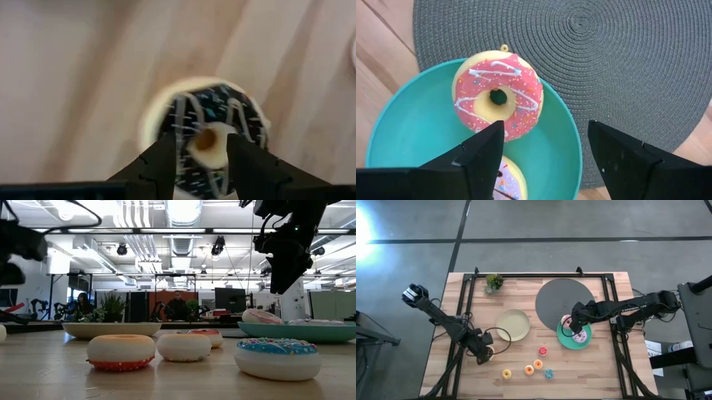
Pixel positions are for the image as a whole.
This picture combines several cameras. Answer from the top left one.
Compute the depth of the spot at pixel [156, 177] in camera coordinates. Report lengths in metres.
0.061 m.
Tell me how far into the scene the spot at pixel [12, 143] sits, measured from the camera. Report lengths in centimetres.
That's 14.4 cm.
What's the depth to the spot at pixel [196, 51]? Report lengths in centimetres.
Roughly 15.8 cm.
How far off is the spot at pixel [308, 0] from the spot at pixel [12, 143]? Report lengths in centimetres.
About 25.3 cm apart.
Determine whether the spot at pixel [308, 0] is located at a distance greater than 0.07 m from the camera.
Yep.
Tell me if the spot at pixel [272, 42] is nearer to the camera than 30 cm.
Yep.
